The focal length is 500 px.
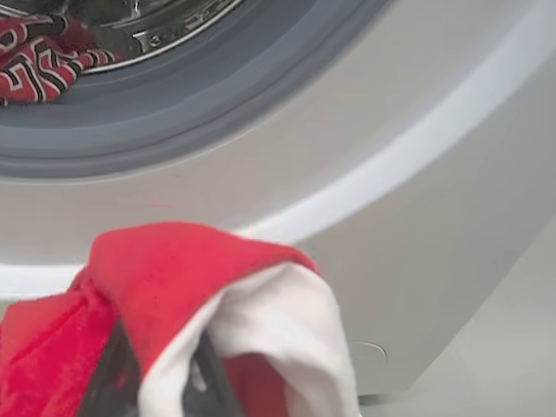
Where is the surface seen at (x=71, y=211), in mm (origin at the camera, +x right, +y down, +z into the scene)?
(-104, 2, 237)

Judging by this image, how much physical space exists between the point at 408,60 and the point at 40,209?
183mm

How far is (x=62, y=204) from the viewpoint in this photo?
23.3 centimetres

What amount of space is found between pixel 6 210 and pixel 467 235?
0.255 m

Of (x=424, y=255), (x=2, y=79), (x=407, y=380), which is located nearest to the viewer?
(x=2, y=79)

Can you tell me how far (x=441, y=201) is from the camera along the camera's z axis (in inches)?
11.26

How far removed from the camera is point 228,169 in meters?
0.250

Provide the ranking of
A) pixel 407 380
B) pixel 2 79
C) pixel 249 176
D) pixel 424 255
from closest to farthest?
pixel 2 79, pixel 249 176, pixel 424 255, pixel 407 380

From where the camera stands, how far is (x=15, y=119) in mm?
205

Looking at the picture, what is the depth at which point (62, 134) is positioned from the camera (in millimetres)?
209

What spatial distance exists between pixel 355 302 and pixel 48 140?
0.217 meters

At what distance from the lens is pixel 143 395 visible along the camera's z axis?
0.232 ft

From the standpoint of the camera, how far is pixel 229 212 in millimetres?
268

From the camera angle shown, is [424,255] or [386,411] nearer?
[424,255]

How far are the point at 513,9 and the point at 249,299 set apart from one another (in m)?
0.198

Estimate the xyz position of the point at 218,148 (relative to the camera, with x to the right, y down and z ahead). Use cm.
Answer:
(-2.9, -2.8, 23.9)

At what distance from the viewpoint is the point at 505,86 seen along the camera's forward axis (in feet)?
0.802

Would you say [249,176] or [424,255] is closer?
[249,176]

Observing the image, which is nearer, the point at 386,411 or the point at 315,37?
the point at 315,37

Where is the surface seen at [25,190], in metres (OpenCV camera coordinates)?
(-0.120, -0.009, 0.220)

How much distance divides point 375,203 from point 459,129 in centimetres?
5.0

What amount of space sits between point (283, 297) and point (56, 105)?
0.586ft

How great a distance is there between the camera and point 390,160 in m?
0.263
